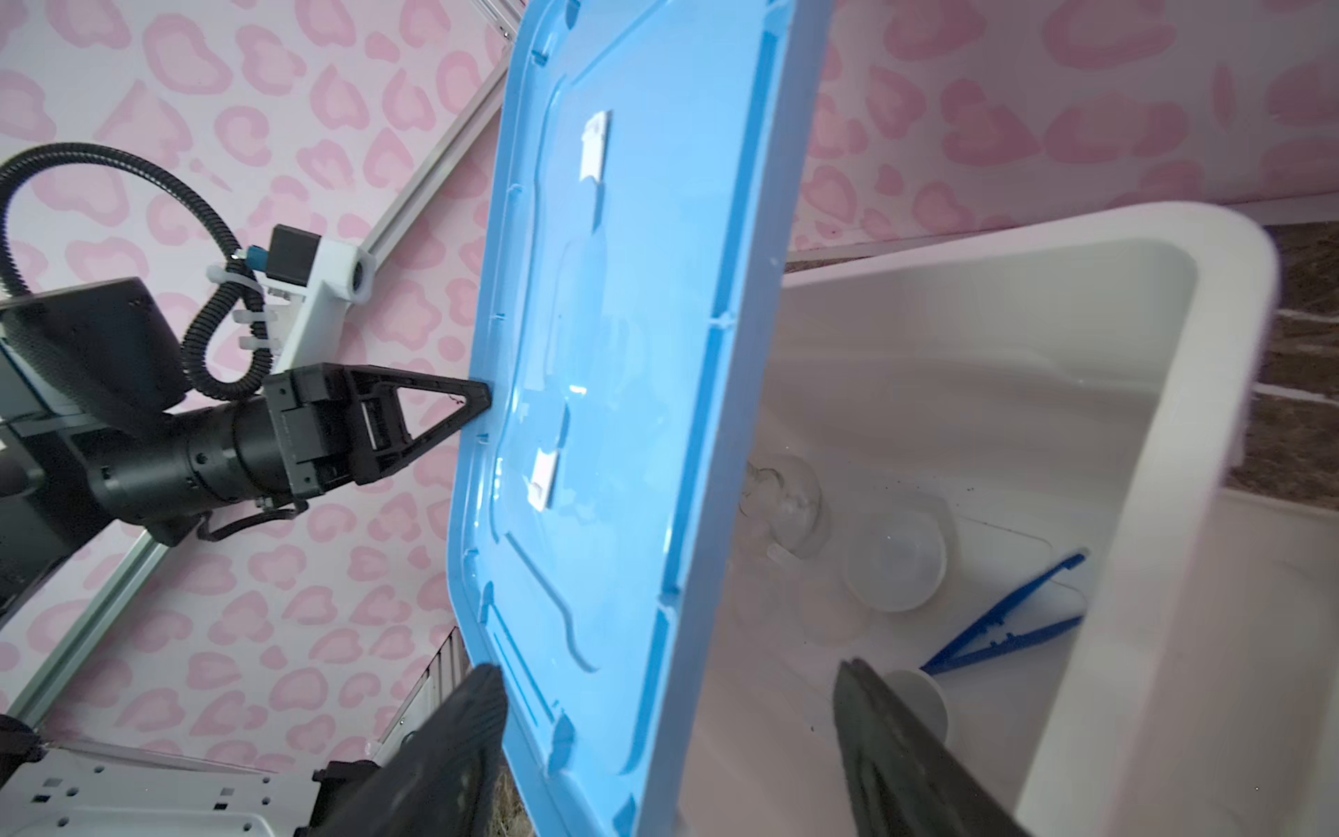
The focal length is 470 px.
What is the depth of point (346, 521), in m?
0.68
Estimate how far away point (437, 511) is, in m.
0.73
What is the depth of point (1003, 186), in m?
0.40
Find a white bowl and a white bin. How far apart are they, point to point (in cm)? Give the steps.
White bowl: at (899, 553), depth: about 31.8 cm
White bin: at (1011, 381), depth: about 22.9 cm
Difference across the image: about 10.3 cm
Depth difference = 31.8 - 22.9 = 8.9 cm
Distance = sqrt(difference across the image^2 + depth difference^2) = sqrt(10.3^2 + 8.9^2) = 13.6 cm
